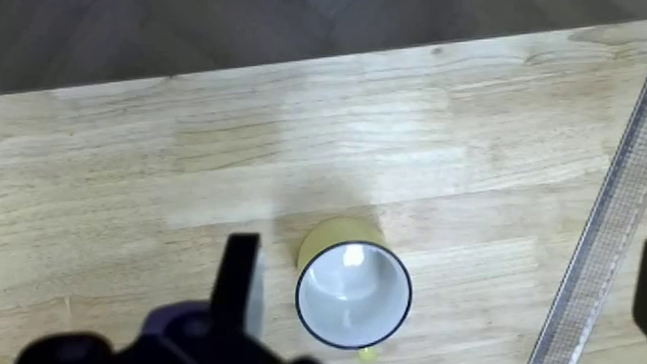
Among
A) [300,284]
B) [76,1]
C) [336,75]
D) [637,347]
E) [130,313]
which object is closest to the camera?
[300,284]

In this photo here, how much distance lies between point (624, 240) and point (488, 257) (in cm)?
13.1

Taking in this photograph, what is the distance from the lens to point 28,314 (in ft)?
2.109

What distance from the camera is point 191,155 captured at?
61.6cm

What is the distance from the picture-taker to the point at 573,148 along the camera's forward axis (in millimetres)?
641

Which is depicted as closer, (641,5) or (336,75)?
(336,75)

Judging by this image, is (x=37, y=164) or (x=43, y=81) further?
(x=43, y=81)

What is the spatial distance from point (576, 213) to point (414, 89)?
19.8 cm

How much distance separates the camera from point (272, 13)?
1.258 m

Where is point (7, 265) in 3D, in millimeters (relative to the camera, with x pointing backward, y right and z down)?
(-629, -285, 75)

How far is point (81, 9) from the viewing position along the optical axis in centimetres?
122.9

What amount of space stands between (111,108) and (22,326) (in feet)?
0.733

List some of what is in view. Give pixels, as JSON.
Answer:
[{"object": "clear ruler", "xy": [612, 227]}]

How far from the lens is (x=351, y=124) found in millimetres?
619

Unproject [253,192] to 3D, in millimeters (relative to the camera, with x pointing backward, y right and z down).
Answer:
(-629, -63, 9)

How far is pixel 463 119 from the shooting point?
2.053 feet

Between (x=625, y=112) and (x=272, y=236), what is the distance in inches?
13.41

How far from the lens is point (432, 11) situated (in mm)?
1278
